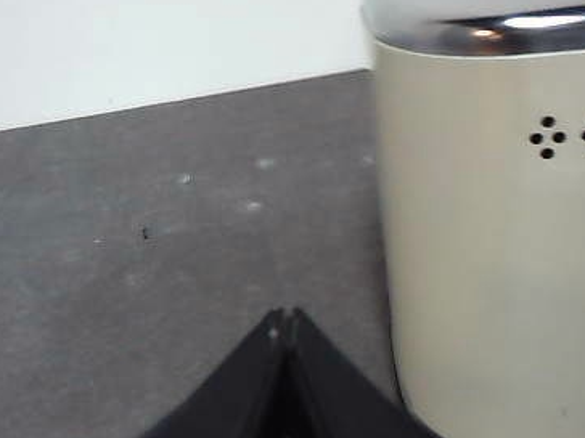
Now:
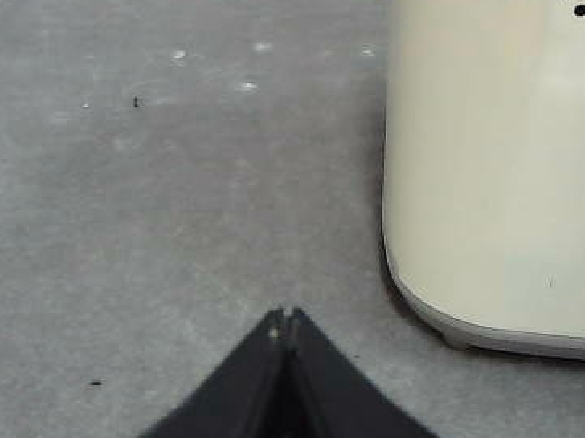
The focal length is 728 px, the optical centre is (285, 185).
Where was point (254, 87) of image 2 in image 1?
[259, 206]
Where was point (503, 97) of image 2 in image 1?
[487, 235]
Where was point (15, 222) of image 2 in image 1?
[31, 372]
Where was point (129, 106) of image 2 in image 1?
[139, 238]
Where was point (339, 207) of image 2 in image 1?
[351, 328]
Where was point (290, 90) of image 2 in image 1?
[294, 207]
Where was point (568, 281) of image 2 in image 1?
[580, 406]
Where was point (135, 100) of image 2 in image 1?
[144, 231]
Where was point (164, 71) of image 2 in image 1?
[172, 197]
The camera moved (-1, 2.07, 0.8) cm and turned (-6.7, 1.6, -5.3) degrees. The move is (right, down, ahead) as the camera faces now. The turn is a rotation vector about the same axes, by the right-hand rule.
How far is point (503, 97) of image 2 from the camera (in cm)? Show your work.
Same point in image 1: (487, 235)
Lens distortion: small
Corrected for the turn = (487, 235) rotated by (6.7, -1.6, 5.3) degrees = (463, 167)
Disparity in y = 167 - 97 = 70 px
Pixels from centre = 167 - 185 = -18 px
Depth = (focal length * move down - pixels from centre * move ahead) / disparity = (728 * 2.07 - (-18) * 0.8) / 70 = (1506.96 - (-14.4)) / 70 = 1521.36 / 70 = 21.7 cm
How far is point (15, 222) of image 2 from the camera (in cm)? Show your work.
Same point in image 1: (31, 372)
Lens distortion: small
Corrected for the turn = (31, 372) rotated by (6.7, -1.6, 5.3) degrees = (1, 260)
Disparity in y = 260 - 222 = 38 px
Pixels from centre = 260 - 185 = 75 px
Depth = (focal length * move down - pixels from centre * move ahead) / disparity = (728 * 2.07 - 75 * 0.8) / 38 = (1506.96 - 60) / 38 = 1446.96 / 38 = 38.1 cm
